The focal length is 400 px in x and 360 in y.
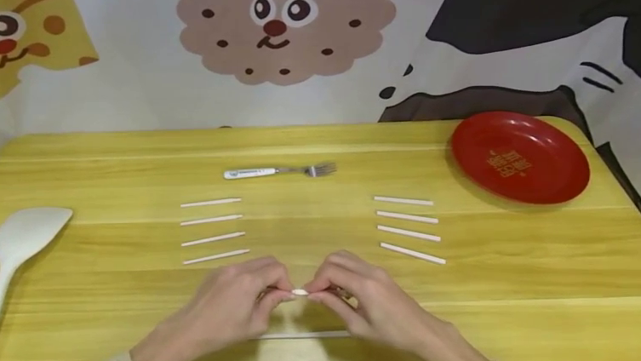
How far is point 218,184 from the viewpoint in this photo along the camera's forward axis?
61.0 centimetres

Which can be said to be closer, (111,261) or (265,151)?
(111,261)

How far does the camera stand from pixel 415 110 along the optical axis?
73.5 cm

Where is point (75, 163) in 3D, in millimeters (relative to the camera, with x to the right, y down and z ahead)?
(-405, -29, 607)

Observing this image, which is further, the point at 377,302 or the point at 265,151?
the point at 265,151

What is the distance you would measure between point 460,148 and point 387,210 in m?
0.195

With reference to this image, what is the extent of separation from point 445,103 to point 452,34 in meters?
0.185

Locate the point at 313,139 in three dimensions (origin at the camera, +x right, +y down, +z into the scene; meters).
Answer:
(-0.014, -0.078, 0.697)

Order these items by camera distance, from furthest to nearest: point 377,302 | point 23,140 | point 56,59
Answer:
point 23,140, point 56,59, point 377,302

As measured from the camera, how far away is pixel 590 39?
26.45 inches

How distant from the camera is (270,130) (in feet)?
2.298

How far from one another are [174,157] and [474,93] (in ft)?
1.713

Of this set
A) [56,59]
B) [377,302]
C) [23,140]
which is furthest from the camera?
[23,140]

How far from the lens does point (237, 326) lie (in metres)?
0.371

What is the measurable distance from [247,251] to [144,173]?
223mm

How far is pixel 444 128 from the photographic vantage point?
2.450 feet

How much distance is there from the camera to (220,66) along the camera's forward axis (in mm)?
544

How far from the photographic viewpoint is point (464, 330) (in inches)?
20.96

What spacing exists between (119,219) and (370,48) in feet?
1.468

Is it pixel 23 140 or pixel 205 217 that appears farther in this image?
pixel 23 140

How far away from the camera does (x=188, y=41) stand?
49.3cm

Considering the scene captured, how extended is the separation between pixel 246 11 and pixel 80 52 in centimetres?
22.9

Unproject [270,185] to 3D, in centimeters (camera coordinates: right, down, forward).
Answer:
(-7.9, 0.8, 62.0)
